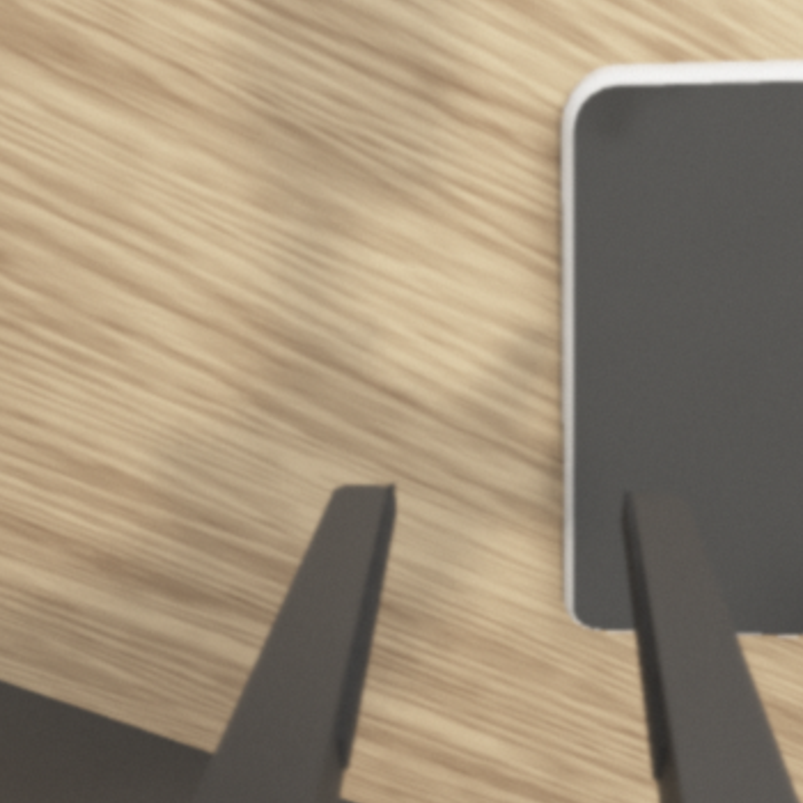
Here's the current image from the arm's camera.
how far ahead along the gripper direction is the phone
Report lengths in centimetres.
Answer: 8.0
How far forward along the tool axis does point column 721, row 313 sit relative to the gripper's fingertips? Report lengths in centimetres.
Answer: 8.0
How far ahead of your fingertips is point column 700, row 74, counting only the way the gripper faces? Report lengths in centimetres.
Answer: 8.3
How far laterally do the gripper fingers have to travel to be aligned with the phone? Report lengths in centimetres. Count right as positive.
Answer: +4.6
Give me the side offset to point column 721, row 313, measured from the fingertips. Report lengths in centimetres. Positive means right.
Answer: +4.3
